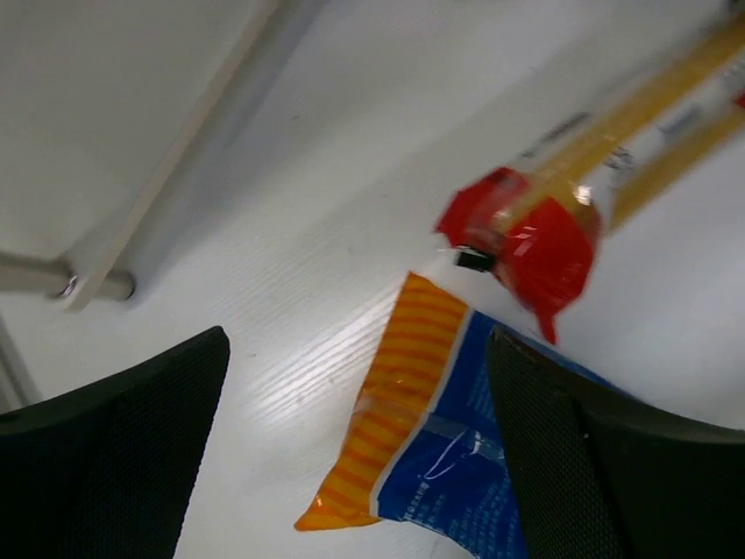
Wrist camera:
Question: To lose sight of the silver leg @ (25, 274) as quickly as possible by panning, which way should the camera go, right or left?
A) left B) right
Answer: B

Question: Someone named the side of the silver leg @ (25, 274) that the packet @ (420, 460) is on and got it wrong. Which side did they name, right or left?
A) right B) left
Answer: B

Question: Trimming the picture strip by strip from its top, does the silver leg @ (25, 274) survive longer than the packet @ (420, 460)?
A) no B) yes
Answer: A

